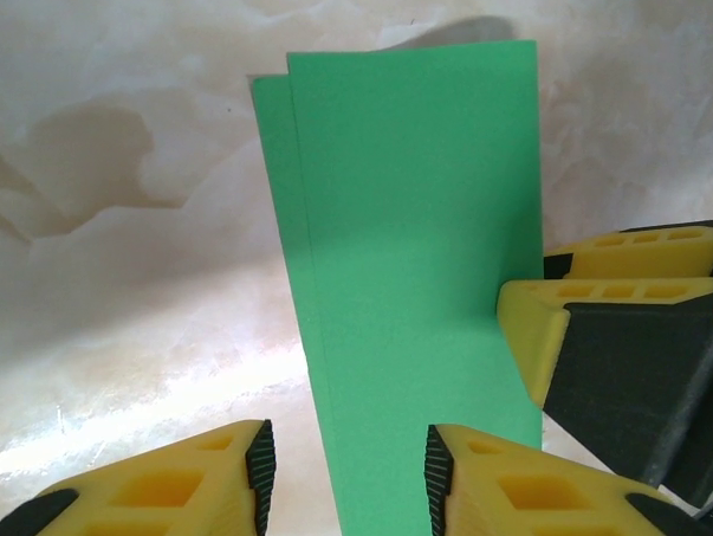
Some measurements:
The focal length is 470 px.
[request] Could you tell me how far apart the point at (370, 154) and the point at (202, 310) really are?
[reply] 6.7 centimeters
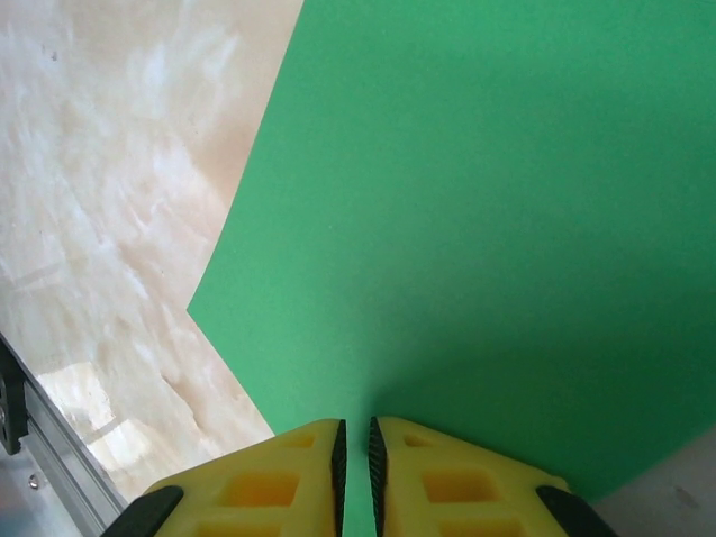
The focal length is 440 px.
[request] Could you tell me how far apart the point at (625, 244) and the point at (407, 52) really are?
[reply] 4.6 centimeters
